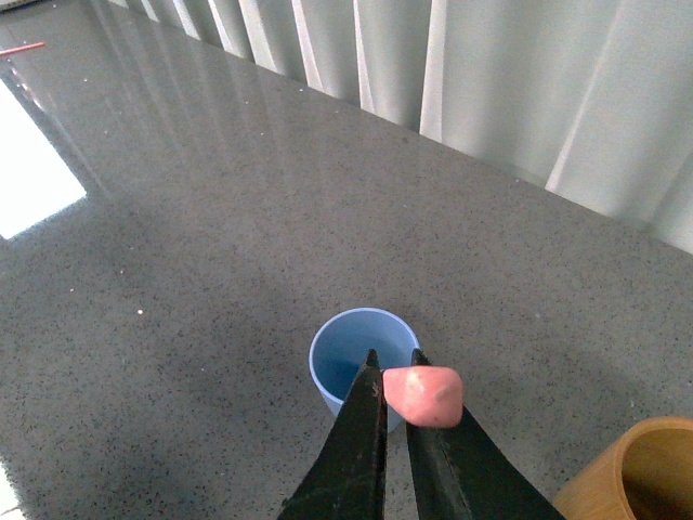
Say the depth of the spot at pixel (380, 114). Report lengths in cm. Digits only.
68.4
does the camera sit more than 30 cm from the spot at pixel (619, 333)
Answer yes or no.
Yes
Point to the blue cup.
(347, 349)
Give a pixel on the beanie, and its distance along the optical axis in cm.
No beanie visible
